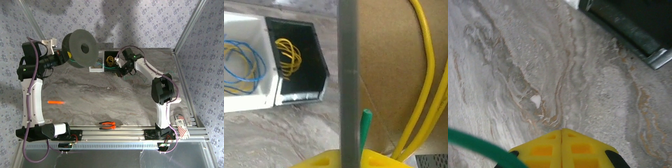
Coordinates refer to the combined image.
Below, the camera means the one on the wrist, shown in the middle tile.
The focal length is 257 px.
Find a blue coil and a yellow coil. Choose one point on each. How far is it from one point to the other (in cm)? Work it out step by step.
Blue coil: pixel (236, 64), depth ≈ 52.2 cm
Yellow coil: pixel (288, 51), depth ≈ 58.1 cm
Offset in the image plane ≈ 9.9 cm
Depth offset = 58.1 − 52.2 = 5.9 cm
Distance = √(offset in the image plane² + depth offset²) = √(9.9² + 5.9²) = 11.5 cm
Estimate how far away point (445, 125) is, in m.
0.110
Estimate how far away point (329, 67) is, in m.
0.678
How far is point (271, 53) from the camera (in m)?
0.495
